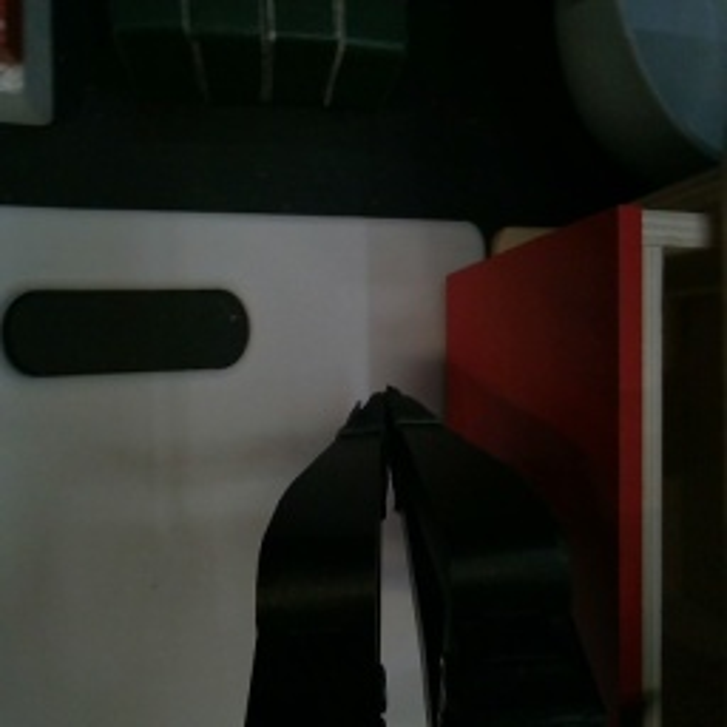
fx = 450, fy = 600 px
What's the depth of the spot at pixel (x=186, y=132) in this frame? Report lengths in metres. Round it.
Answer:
Around 0.18 m.
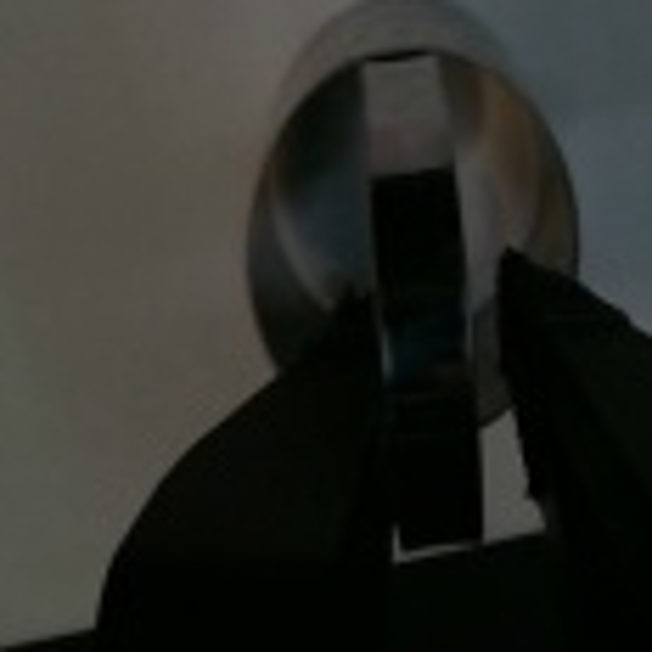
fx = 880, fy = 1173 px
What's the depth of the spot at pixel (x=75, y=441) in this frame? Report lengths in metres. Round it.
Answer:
Around 0.21 m.
